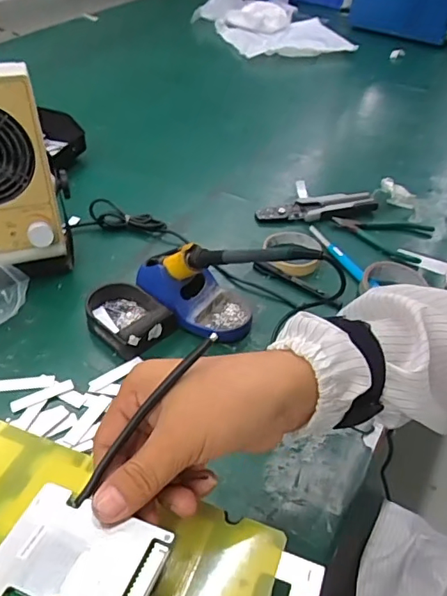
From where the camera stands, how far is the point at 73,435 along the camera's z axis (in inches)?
19.76

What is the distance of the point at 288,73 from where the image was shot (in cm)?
126.7

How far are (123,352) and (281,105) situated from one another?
754 mm

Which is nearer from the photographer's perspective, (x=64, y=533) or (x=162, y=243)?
(x=64, y=533)

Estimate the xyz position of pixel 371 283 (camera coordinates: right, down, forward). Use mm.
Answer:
(198, -19, 682)

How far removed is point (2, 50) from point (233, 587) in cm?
133.0

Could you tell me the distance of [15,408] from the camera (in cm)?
52.5

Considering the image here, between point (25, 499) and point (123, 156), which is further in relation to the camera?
point (123, 156)

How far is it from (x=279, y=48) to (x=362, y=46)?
0.250m

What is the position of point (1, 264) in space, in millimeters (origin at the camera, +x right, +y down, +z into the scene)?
(-268, -40, 621)

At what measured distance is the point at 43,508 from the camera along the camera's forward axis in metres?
0.271

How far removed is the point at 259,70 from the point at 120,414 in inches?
45.83

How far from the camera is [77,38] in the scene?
127.5cm

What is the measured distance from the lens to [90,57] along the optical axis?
4.189ft

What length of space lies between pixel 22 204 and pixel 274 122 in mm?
606

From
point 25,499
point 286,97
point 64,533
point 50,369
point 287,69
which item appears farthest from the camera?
point 287,69

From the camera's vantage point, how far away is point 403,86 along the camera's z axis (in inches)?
49.30

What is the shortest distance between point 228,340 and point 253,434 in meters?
0.312

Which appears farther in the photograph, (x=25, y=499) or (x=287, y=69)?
(x=287, y=69)

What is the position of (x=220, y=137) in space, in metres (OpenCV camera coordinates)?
(-0.005, -0.306, 0.981)

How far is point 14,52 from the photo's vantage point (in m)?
1.249

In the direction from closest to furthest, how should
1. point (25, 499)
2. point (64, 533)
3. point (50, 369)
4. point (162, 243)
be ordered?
point (64, 533), point (25, 499), point (50, 369), point (162, 243)

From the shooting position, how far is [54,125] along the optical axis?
0.874 m
